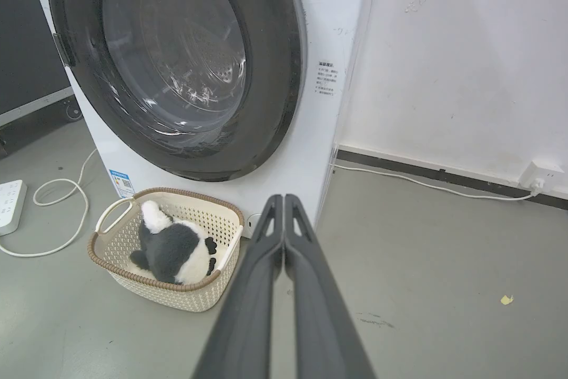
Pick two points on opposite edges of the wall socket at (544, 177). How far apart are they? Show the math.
Actual size ≈ 12.2 cm
Edge pixels: (523, 172), (561, 181)
Apparent size = sqrt((561 - 523)^2 + (181 - 172)^2) = 39 px
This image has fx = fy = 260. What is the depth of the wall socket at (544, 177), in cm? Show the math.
Depth = focal length * actual size / apparent size = 260 * 12.2 / 39 = 81.3 cm
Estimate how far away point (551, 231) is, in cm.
79.4
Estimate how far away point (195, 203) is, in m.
0.650
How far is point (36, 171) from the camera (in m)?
0.934
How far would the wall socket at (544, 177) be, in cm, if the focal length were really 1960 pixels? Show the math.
Depth = focal length * actual size / apparent size = 1960 * 12.2 / 39 = 613.1 cm
